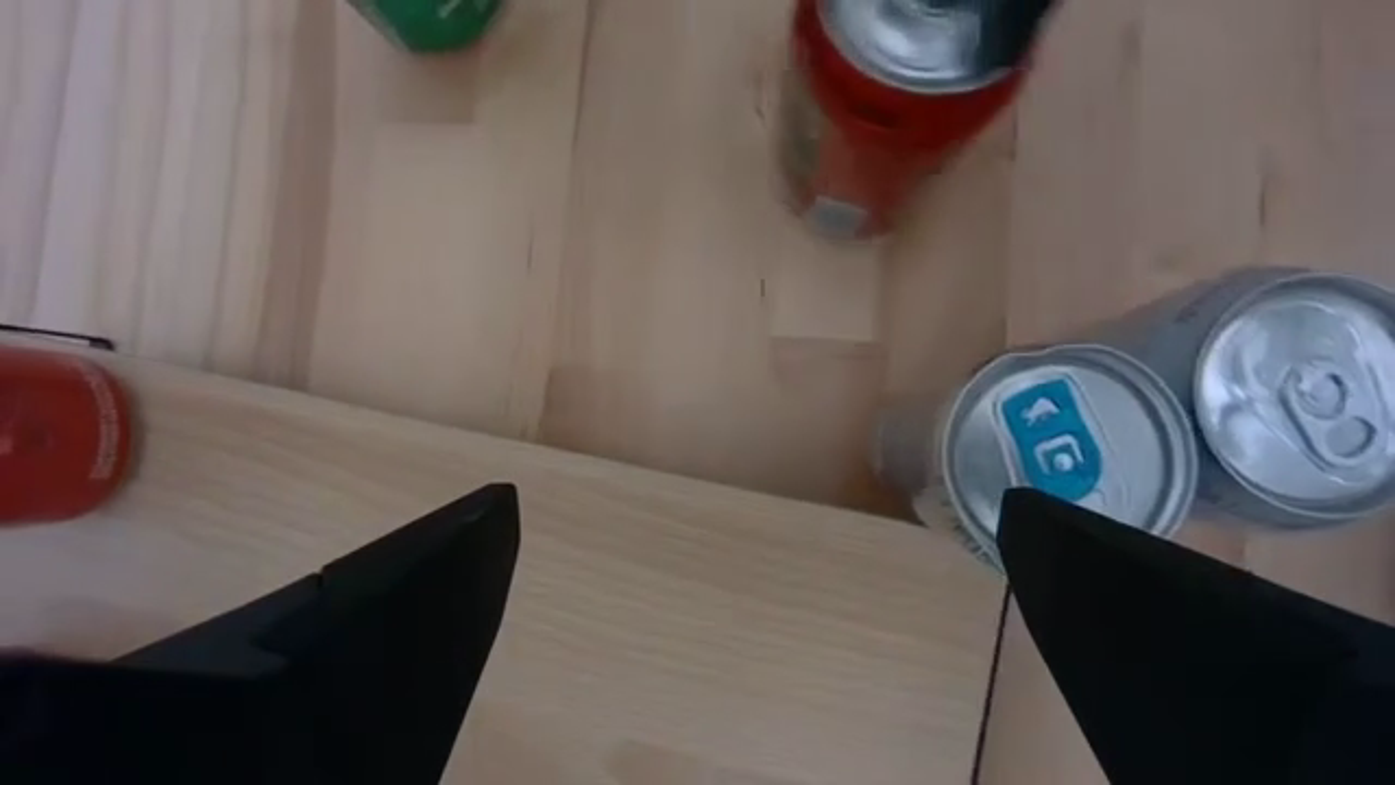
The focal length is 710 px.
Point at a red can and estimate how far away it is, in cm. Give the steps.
Pixel: (66, 404)
Opposite edges: (66, 356), (66, 517)
Size in the image = 517 - 356 = 161 px
Real size ~ 5.9 cm
Depth = focal length * real size / size in the image = 710 * 5.9 / 161 = 26.0 cm
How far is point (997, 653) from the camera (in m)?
0.240
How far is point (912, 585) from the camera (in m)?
0.237
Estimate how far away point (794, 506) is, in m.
0.243
